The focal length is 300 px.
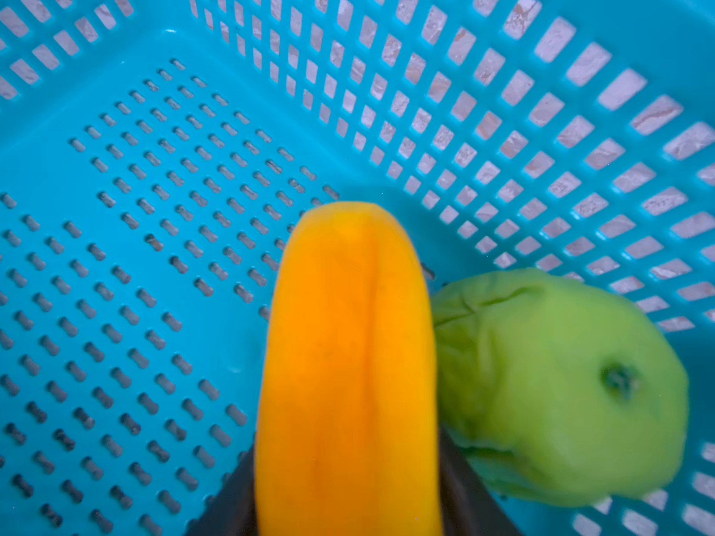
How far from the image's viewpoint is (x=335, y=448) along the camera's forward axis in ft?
0.219

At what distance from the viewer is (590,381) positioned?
81mm

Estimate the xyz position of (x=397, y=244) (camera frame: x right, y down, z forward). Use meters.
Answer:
(0.011, -0.006, 0.087)

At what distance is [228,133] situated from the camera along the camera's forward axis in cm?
15.0

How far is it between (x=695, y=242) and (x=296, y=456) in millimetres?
130

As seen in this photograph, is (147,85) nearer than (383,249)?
No

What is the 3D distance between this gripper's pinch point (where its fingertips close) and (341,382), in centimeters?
3.3

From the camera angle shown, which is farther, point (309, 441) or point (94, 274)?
point (94, 274)

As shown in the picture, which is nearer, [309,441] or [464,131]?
[309,441]

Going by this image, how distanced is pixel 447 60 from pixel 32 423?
0.198m

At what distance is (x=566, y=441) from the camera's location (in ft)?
0.252

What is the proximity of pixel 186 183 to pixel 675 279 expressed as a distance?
0.657 feet

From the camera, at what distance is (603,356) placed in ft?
0.272

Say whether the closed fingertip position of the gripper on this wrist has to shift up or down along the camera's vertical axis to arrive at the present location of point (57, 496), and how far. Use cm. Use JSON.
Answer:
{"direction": "down", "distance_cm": 3.1}

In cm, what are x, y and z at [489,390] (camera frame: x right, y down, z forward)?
(3.7, 3.2, 8.6)

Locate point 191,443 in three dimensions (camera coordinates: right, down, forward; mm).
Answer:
(-66, 66, 120)

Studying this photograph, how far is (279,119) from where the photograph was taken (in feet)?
0.511

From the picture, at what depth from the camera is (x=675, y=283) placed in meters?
0.108

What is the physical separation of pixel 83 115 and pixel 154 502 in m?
0.166

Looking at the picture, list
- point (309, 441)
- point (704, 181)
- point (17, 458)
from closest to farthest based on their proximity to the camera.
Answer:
point (309, 441), point (704, 181), point (17, 458)

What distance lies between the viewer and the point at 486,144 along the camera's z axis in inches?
4.45

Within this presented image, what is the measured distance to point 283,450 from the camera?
0.065 m

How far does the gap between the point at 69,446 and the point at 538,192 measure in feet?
0.660

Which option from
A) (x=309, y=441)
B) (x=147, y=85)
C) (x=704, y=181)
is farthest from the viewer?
(x=147, y=85)

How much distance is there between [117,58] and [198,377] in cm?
15.8

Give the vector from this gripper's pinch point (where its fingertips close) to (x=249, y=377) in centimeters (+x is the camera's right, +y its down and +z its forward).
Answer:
(-4.3, -0.5, 3.3)

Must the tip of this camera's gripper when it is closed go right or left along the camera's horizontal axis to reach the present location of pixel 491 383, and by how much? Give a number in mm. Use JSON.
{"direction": "right", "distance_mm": 41}
